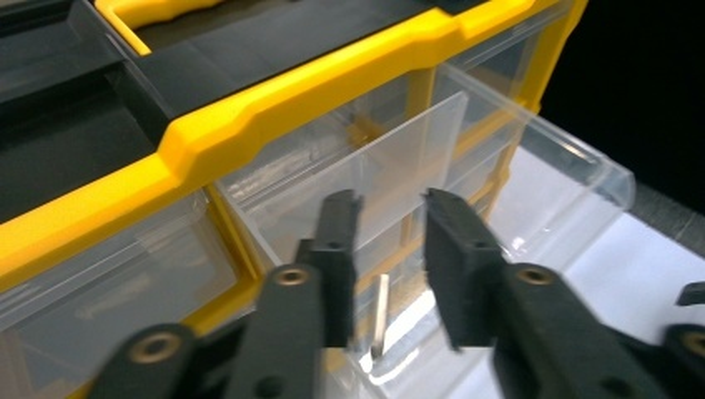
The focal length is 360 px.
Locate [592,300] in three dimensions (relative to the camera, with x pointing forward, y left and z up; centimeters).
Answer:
(40.3, -27.0, -11.3)

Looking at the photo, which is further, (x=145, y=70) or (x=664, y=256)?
(x=664, y=256)

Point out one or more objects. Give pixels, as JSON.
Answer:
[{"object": "small metal pin", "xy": [379, 315]}]

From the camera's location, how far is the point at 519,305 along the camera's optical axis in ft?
0.209

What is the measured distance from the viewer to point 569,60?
1.188 meters

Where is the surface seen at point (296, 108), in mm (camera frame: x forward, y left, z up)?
(134, 21, 34)

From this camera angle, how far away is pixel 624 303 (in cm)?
40.0

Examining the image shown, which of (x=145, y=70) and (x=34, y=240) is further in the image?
(x=145, y=70)

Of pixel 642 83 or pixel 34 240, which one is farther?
pixel 642 83

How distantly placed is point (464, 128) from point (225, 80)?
11.8 cm

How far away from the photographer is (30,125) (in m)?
0.132

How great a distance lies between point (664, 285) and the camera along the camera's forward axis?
1.353ft

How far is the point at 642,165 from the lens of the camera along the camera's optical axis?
1.219m

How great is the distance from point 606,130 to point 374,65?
140.0 centimetres

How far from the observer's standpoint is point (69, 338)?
136mm

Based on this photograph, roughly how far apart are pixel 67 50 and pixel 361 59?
0.126m

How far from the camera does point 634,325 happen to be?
385 millimetres

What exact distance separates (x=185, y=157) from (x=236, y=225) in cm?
4.8
